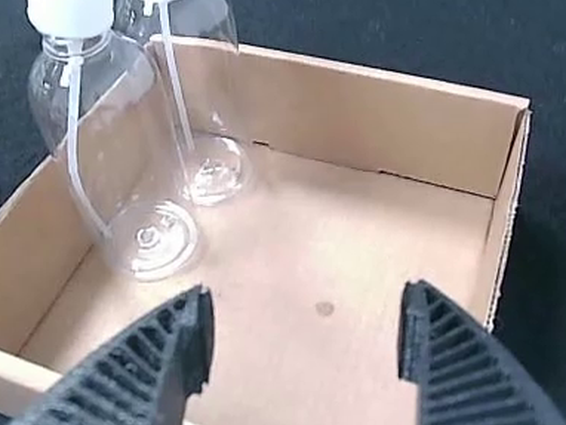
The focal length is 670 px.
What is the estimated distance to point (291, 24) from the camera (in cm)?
34.5

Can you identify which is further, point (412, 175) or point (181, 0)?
point (412, 175)

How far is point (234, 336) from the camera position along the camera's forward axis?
23.5 centimetres

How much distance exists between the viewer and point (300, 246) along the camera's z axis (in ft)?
0.834

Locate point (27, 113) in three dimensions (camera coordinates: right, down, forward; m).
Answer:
(-0.122, -0.047, 0.318)

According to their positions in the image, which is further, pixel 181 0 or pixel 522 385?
pixel 181 0

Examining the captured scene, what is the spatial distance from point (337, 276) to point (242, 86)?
82 millimetres

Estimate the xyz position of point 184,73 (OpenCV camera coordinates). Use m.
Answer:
(-0.033, -0.046, 0.221)

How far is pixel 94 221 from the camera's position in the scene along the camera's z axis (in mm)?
229

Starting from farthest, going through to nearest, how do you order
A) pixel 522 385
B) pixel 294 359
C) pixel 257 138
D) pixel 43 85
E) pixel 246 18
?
pixel 246 18 > pixel 257 138 > pixel 294 359 > pixel 43 85 > pixel 522 385

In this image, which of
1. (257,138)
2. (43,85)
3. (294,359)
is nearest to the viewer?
(43,85)

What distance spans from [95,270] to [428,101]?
13.9 cm

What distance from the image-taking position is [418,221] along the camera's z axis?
10.12 inches

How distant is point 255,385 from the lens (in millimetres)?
224

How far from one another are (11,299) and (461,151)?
0.550ft

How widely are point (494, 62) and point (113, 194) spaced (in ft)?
0.620

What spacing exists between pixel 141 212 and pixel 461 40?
0.589ft

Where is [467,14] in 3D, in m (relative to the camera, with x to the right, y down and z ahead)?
(0.092, -0.099, 0.335)

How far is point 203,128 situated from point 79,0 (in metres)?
0.087

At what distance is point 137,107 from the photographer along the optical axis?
0.668 ft

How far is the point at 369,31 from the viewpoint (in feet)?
1.098

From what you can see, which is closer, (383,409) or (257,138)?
(383,409)

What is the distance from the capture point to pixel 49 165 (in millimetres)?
233
